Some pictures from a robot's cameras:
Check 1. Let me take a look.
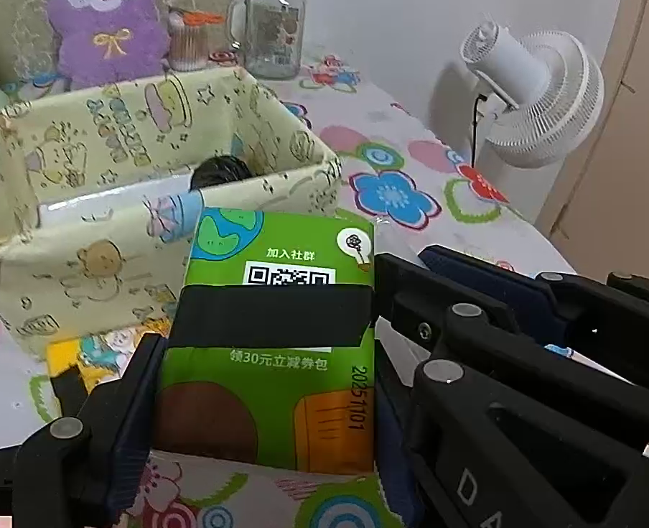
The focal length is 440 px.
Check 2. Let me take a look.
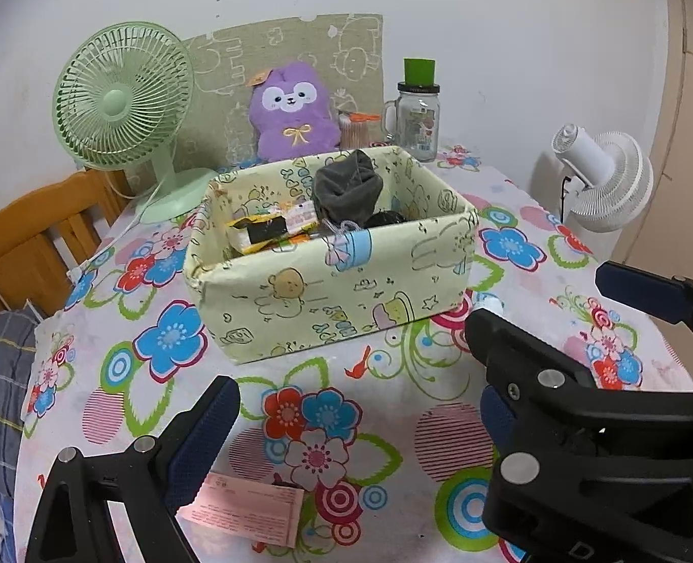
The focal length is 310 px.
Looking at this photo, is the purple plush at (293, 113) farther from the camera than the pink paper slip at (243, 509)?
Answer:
yes
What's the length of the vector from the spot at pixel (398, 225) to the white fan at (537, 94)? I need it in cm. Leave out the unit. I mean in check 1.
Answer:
54.4
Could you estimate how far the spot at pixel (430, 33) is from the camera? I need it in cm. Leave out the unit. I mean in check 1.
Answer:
75.6
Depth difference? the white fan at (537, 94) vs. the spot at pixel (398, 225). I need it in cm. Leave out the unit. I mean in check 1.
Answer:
33.5
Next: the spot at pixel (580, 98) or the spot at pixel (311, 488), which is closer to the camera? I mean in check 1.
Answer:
spot at pixel (311, 488)
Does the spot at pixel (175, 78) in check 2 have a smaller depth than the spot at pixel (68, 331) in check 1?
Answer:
no
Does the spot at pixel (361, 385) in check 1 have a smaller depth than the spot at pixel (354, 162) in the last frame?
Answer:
yes
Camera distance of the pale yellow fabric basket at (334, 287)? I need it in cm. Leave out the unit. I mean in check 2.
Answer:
19.3
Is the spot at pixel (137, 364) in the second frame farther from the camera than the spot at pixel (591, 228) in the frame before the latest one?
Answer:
no
